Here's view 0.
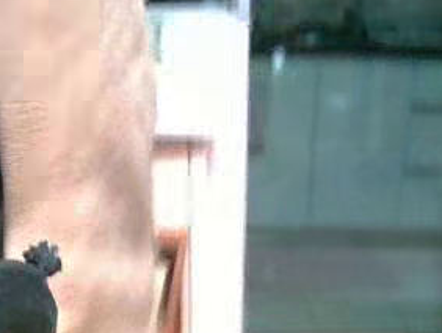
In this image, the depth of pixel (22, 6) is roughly 9.5 inches.
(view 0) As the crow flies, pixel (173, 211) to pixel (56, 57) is 22.8 inches.
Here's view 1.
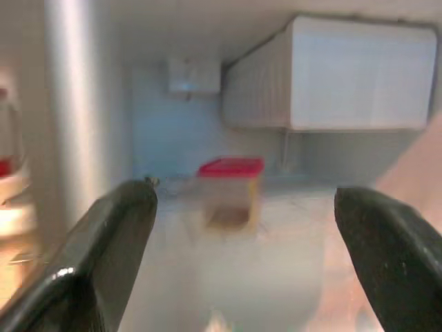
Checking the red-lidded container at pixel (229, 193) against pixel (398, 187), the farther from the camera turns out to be pixel (398, 187).
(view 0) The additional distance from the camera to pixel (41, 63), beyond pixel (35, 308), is 6.4 inches.
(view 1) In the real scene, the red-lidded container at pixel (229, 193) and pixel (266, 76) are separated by 5.3 inches, point to point.
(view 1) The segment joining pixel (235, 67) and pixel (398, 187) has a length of 10.8 inches.
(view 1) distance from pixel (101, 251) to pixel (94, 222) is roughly 0.3 inches
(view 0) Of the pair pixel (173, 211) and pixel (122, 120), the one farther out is pixel (173, 211).
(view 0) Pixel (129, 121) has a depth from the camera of 12.6 inches.
